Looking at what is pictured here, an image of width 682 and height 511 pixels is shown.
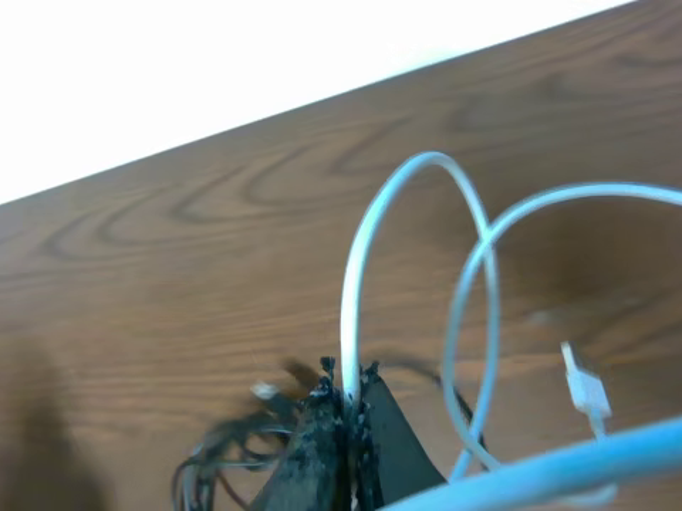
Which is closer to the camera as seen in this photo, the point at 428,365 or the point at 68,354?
the point at 428,365

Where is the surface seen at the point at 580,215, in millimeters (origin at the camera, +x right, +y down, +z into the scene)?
(208, -35, 400)

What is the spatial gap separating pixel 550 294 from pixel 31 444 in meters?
0.528

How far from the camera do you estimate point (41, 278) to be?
1.875 ft

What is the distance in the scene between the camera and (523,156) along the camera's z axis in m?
0.440

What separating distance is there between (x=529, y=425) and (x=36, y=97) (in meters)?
0.604

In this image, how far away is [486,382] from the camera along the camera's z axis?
367mm

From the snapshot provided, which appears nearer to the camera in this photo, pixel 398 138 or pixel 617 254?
pixel 617 254

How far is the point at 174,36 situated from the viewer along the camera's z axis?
470mm

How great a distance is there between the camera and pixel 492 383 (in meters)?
0.365

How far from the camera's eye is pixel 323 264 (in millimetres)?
457

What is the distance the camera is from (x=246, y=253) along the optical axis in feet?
1.611

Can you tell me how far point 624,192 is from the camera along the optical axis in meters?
0.396

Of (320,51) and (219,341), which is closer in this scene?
(219,341)

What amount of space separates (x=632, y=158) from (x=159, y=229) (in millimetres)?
496

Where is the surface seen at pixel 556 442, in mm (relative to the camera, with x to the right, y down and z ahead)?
(157, 136, 335)

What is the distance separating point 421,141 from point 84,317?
42.5cm
